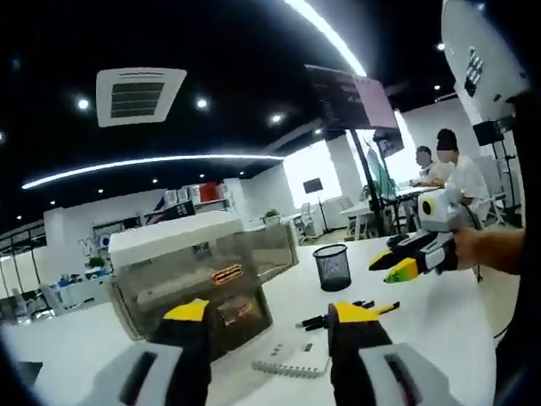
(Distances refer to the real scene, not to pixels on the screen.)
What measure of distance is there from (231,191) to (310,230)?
2931 mm

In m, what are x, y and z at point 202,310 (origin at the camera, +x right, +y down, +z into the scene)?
(-0.037, 0.058, 0.085)

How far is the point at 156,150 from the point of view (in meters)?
3.203

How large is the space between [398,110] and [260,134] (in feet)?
11.783

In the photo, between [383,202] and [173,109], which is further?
[173,109]

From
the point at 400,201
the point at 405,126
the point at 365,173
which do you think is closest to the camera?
the point at 400,201

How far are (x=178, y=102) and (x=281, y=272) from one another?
2.934 meters

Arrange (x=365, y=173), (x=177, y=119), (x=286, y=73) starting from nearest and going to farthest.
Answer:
(x=365, y=173), (x=286, y=73), (x=177, y=119)

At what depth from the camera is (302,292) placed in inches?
17.45

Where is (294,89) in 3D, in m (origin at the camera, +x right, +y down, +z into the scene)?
(0.405, -1.984, 2.824)

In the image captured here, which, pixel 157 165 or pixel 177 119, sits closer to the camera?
pixel 177 119

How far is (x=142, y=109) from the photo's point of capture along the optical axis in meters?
1.615

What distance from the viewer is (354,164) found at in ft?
14.802

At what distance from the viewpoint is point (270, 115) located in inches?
138.51

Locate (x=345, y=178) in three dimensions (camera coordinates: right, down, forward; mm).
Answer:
(1999, -672, 4702)

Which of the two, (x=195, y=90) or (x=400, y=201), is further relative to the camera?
(x=195, y=90)

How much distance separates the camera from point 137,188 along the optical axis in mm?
4255

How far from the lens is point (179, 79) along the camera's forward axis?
4.723 ft

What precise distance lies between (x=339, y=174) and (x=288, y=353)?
504.2cm

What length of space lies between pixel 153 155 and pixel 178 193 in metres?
1.776

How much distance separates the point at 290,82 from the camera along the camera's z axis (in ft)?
8.577

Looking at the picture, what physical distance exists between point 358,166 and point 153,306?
5.049 m

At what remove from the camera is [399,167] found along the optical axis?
143.23 inches
